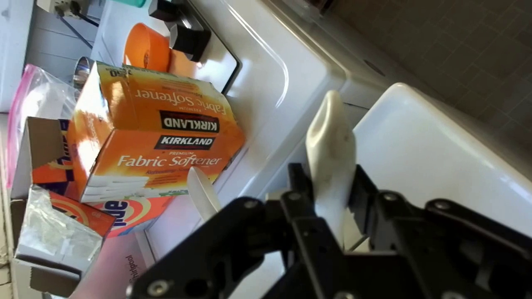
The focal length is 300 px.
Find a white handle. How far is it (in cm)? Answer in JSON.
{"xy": [330, 158], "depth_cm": 14.7}
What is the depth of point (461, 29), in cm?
109.2
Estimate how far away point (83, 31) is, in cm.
104.8
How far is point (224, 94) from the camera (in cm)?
48.3
